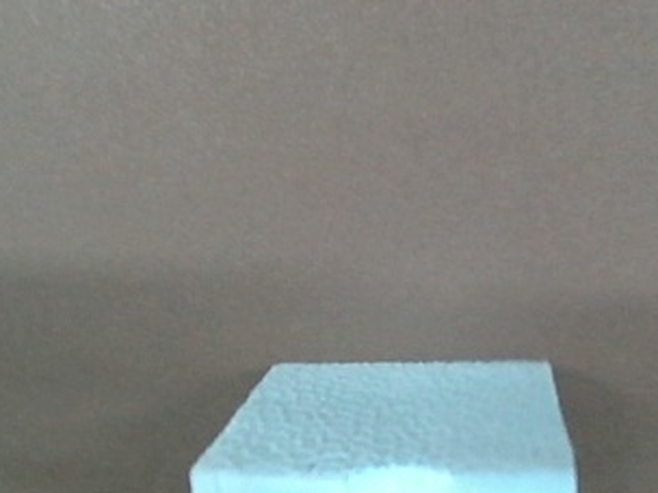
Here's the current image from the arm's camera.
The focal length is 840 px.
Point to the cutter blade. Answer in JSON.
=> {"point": null}
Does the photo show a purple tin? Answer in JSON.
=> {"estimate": false}
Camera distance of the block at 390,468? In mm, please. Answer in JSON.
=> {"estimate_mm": 125}
